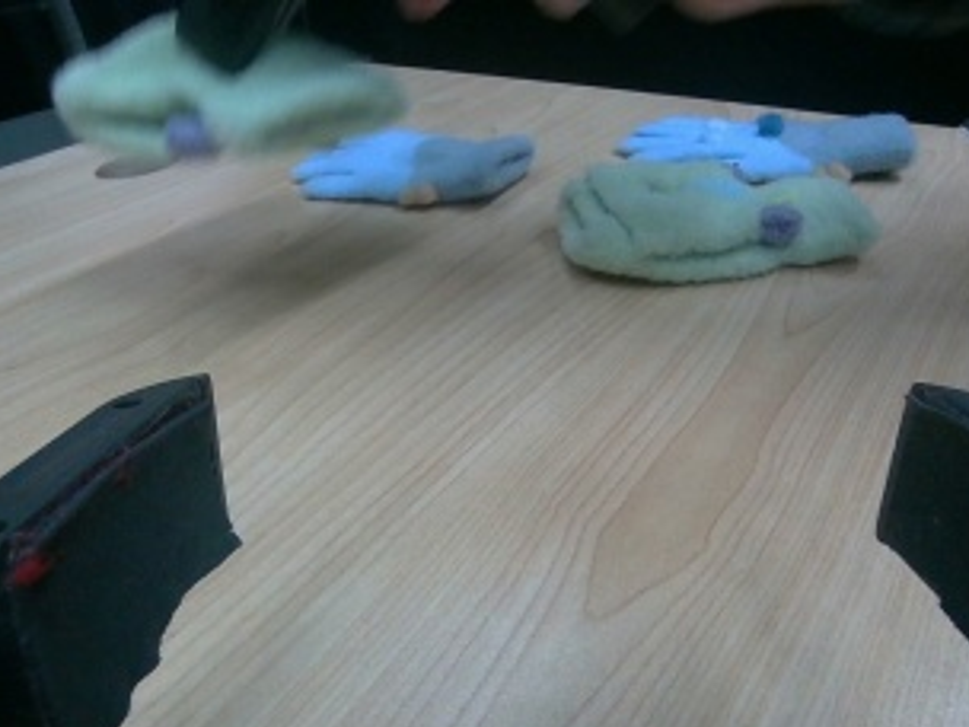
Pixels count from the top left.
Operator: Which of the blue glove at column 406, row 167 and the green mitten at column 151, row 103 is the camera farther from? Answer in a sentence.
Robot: The blue glove is further away.
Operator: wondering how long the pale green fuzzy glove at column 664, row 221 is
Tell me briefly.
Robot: About 11.7 cm, I think.
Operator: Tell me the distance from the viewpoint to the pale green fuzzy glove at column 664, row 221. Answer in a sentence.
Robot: It's 24.9 cm away.
